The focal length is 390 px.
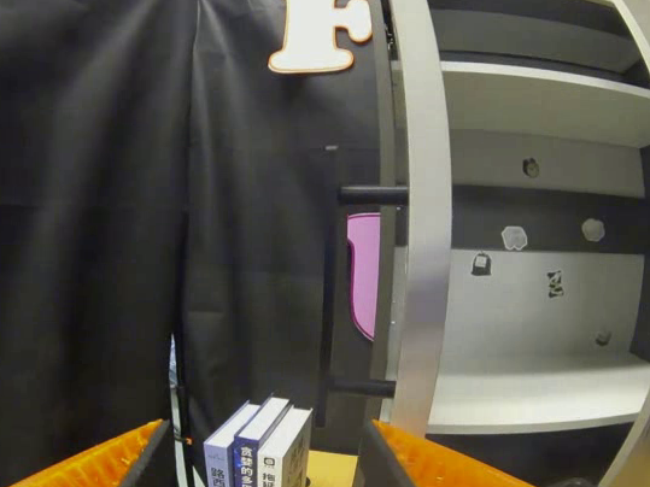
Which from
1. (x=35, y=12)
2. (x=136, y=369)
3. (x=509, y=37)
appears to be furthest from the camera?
(x=136, y=369)

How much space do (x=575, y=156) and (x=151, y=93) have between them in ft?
2.79

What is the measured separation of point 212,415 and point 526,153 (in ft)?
3.08

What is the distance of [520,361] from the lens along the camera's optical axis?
22.71 inches

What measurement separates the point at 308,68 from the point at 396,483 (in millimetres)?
809

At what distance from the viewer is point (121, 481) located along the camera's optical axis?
0.08 m

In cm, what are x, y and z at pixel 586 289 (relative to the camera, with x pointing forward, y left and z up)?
(58.4, -48.4, -8.8)

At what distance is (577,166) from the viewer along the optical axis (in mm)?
585

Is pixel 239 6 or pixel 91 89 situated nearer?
pixel 91 89

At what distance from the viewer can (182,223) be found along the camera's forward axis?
826mm

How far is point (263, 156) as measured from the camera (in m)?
0.77

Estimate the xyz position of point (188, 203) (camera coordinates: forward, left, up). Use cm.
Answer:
(82.8, 30.6, 10.6)

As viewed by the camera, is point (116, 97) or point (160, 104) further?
point (160, 104)

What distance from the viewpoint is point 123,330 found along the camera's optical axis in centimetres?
63.5

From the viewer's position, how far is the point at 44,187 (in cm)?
45.6

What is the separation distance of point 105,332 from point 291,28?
809 millimetres

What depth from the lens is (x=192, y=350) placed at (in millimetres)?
825

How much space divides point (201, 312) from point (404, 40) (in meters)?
0.80

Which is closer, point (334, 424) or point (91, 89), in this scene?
point (91, 89)

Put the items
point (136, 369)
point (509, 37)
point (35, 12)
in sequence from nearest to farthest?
point (35, 12) < point (509, 37) < point (136, 369)

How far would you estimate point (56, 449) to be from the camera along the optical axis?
43.3 cm

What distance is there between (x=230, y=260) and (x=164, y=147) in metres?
0.32

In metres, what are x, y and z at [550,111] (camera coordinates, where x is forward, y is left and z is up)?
(0.472, -0.341, 0.221)
